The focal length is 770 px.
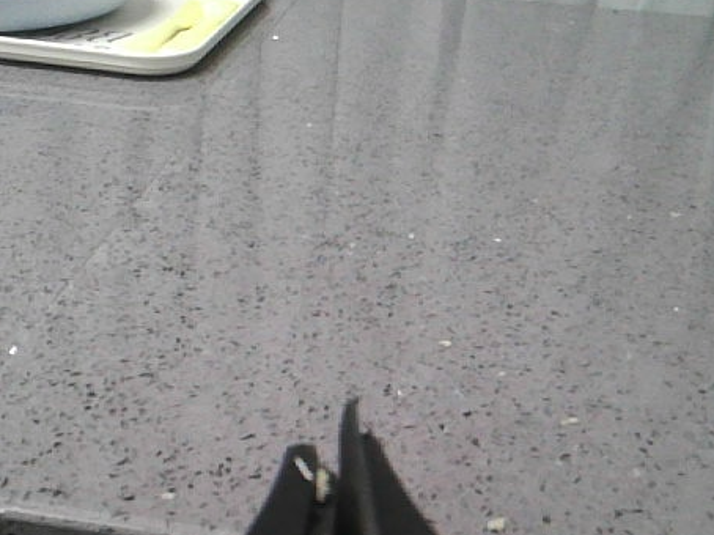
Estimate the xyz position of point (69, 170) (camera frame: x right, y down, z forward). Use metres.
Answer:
(-0.125, -0.042, 0.333)

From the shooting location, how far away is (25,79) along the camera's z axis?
1.404 feet

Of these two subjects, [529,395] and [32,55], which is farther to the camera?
[32,55]

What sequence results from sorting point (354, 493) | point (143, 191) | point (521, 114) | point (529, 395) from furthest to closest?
point (521, 114)
point (143, 191)
point (529, 395)
point (354, 493)

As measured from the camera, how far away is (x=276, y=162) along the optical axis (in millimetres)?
360

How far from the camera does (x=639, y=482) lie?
20.2 cm

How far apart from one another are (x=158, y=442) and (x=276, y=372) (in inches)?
1.68

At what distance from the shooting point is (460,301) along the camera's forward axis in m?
0.269

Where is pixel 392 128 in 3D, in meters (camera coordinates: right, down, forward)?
(0.018, -0.073, 0.411)

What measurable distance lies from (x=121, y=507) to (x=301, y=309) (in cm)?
9.6

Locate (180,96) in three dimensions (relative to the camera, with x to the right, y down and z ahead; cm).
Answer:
(-9.7, -9.4, 42.4)

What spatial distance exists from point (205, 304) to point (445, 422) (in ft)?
0.296

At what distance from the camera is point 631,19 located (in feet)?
2.217

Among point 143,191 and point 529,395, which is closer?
point 529,395

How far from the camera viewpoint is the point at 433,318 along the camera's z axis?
0.259m

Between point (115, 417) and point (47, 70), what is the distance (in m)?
0.306

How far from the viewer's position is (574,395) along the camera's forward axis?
0.755 feet

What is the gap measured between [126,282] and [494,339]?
0.410ft

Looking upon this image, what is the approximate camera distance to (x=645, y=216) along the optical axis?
342 millimetres

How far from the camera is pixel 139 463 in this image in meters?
0.192

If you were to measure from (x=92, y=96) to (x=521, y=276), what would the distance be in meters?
0.256

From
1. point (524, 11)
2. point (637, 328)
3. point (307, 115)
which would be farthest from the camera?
point (524, 11)

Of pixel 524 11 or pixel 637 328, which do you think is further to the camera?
pixel 524 11
